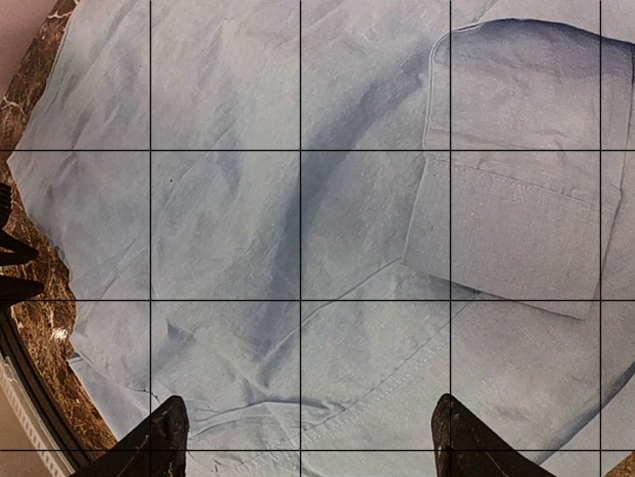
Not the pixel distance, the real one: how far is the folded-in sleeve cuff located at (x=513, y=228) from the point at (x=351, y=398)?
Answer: 0.130 meters
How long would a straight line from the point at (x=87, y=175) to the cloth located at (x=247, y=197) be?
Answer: 0.187 meters
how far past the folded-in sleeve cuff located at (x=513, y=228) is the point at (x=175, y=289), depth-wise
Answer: 0.057 meters
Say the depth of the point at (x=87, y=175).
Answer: 0.275 meters
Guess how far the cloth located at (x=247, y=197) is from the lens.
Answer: 0.208 meters
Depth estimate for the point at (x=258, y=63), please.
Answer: 0.219 meters
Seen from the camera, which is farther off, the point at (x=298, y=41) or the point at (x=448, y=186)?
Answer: The point at (x=298, y=41)
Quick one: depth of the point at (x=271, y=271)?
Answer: 0.199 meters
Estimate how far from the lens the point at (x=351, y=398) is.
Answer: 0.188 meters
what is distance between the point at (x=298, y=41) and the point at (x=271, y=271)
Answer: 0.153 meters
